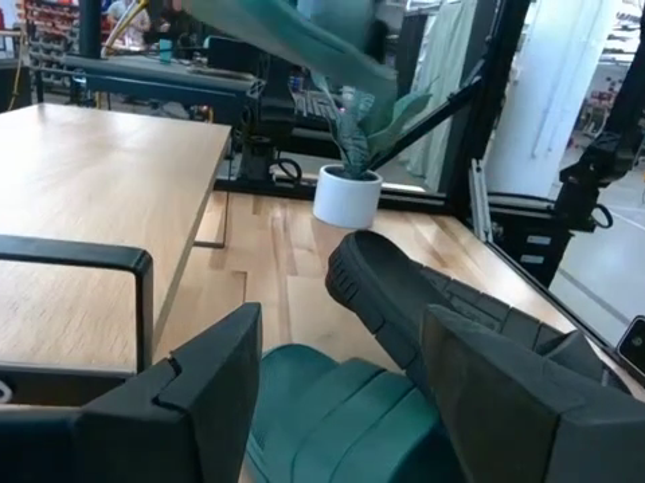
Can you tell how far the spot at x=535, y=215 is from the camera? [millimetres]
810 mm
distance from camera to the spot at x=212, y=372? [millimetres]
67 mm
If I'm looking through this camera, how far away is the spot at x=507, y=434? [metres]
0.070 m
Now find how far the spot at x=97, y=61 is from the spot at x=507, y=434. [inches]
45.6 in
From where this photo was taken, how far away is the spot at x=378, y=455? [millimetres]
210 mm
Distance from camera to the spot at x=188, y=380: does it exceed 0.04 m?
yes
